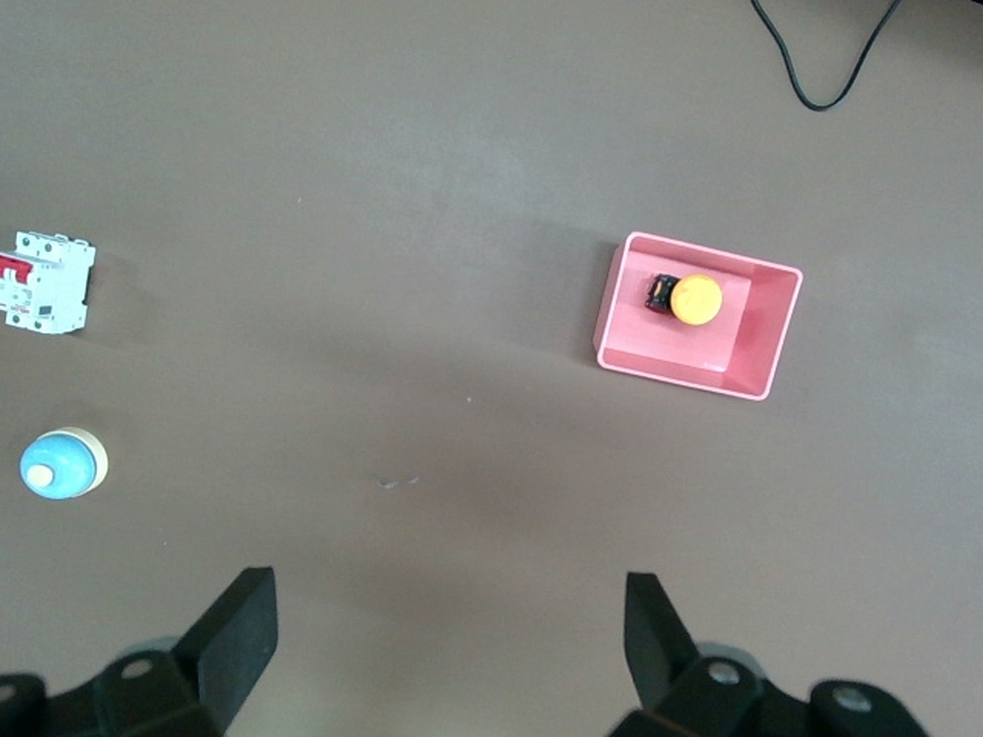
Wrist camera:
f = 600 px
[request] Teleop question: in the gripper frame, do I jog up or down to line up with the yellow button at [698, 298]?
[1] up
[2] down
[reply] 1
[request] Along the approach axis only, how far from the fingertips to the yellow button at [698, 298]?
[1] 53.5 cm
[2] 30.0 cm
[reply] 2
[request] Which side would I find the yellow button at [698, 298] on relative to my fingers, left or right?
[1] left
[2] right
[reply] 2
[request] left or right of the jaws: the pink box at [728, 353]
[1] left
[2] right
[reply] 2
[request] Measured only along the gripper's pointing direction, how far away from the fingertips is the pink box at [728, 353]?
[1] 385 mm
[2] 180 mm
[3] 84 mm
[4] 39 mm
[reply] 1
